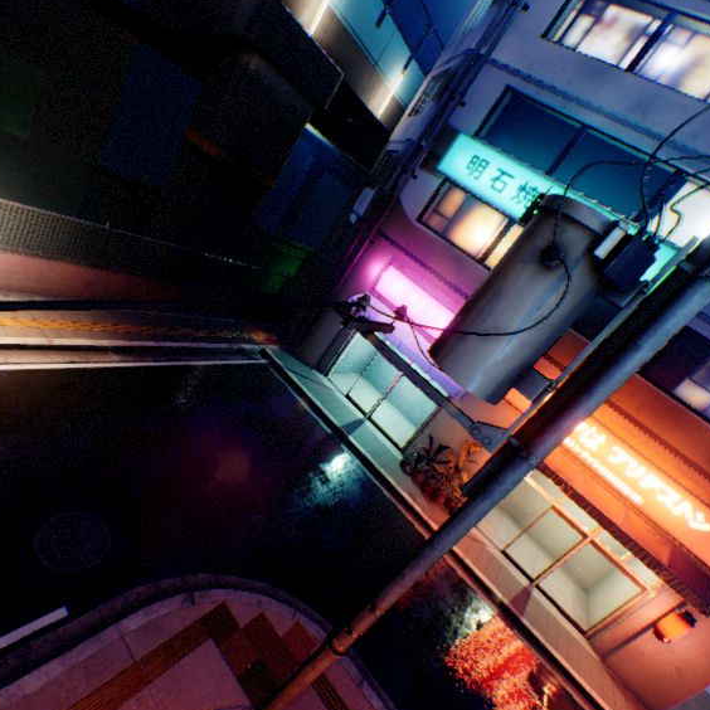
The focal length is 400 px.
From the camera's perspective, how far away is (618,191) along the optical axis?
1185 cm

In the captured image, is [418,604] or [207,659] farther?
[418,604]

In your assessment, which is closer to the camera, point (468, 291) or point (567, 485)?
point (567, 485)

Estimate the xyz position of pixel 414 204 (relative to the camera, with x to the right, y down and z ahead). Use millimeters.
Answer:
(2027, -5152, 14074)

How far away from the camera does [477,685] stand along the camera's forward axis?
27.7 ft

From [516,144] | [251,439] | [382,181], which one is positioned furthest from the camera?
[382,181]

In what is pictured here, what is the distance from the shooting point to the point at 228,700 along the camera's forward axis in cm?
541

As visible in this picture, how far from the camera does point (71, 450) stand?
24.0 ft

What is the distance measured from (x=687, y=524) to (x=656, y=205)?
851cm

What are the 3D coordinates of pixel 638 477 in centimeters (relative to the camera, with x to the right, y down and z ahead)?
(768, 334, 1110)

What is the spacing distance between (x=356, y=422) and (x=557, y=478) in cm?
656

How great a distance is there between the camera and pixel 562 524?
14871 mm

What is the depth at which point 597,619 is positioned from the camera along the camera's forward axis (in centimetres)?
1234

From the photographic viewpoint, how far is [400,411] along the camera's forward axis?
1792 cm

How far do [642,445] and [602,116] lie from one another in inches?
355

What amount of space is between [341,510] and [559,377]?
8.36 meters

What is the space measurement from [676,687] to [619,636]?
4.80 feet

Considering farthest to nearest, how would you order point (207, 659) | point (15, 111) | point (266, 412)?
1. point (15, 111)
2. point (266, 412)
3. point (207, 659)

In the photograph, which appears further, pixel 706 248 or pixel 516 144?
pixel 516 144

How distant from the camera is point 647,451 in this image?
11363 millimetres

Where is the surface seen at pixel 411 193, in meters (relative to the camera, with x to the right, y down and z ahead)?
(1.90, -5.56, 14.14)

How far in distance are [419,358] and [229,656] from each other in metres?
9.58

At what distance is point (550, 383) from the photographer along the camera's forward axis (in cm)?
341
